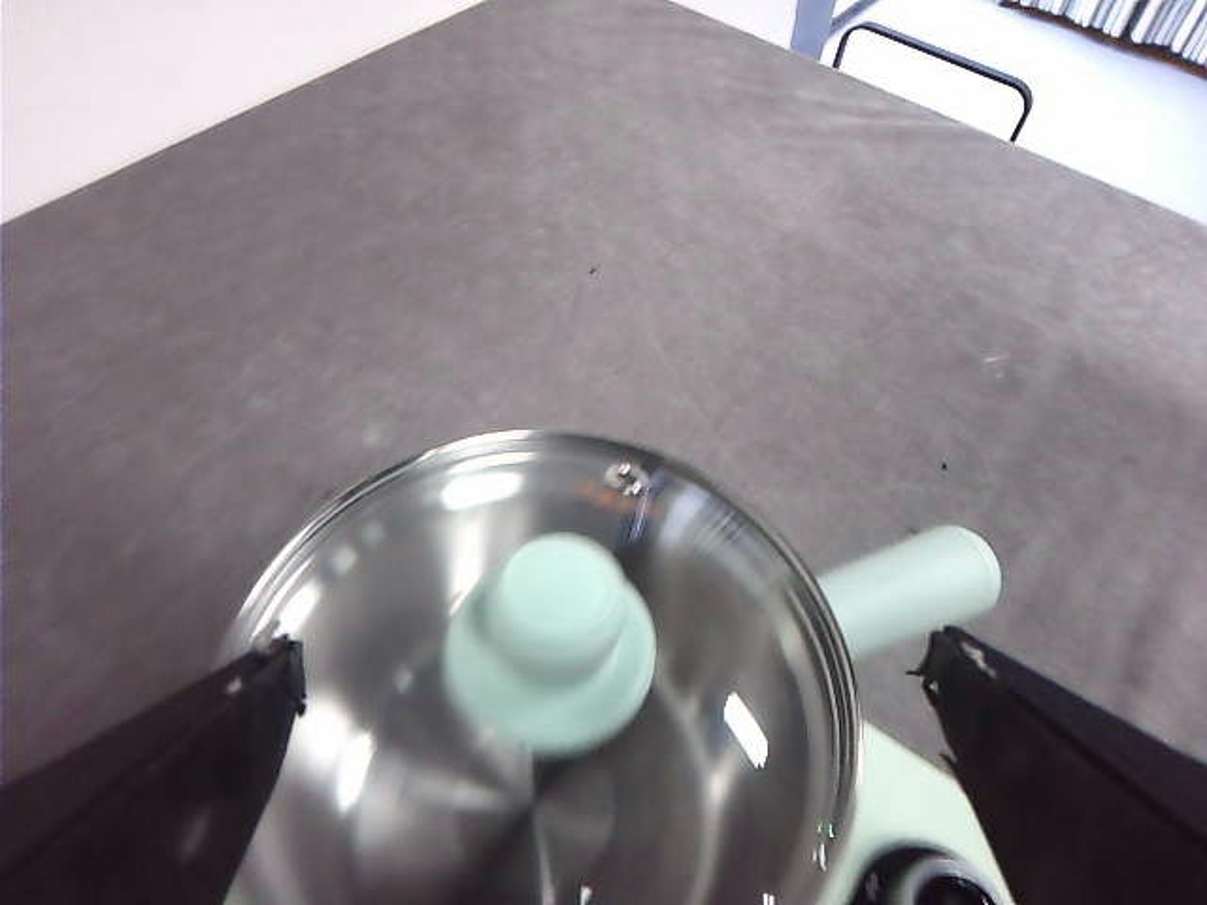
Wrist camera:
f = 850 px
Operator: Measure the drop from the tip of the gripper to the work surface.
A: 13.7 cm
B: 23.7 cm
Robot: B: 23.7 cm
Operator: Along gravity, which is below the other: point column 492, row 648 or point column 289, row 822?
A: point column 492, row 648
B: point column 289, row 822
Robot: B: point column 289, row 822
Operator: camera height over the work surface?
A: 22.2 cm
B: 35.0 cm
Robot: B: 35.0 cm
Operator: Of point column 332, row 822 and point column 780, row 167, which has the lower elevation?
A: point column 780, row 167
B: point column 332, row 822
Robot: A: point column 780, row 167
